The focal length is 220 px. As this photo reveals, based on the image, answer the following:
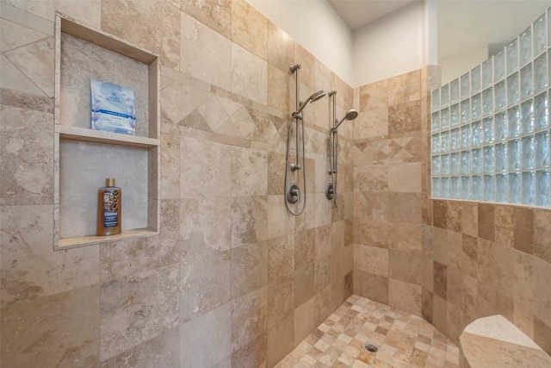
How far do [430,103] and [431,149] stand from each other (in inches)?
15.2

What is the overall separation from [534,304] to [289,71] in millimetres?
1788

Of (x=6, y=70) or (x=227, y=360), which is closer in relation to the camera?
(x=6, y=70)

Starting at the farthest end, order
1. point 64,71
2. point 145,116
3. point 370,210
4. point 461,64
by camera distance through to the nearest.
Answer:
point 461,64, point 370,210, point 145,116, point 64,71

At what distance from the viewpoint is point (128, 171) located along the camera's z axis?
87 cm

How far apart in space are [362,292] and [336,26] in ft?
8.38

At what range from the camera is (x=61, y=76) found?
0.73 meters

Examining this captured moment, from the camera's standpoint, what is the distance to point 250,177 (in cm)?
123

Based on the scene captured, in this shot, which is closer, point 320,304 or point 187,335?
point 187,335

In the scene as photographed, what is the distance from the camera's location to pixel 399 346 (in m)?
1.53

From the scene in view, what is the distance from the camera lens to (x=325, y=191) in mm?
1834

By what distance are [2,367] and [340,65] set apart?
258 centimetres

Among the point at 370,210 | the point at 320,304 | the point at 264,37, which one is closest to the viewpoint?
the point at 264,37

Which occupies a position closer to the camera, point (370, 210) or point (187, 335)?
point (187, 335)

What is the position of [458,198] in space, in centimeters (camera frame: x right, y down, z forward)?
(136, 11, 163)

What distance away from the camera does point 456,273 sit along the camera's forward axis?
156cm

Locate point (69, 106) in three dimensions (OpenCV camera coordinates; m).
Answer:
(-0.69, -0.26, 0.74)

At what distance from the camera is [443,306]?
1673 millimetres

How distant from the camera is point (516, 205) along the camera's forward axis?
45.1 inches

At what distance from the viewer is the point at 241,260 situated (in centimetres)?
118

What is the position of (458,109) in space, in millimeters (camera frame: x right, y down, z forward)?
(1352, -547, 1623)

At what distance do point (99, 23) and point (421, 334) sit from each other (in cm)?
255

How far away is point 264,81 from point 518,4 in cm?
270
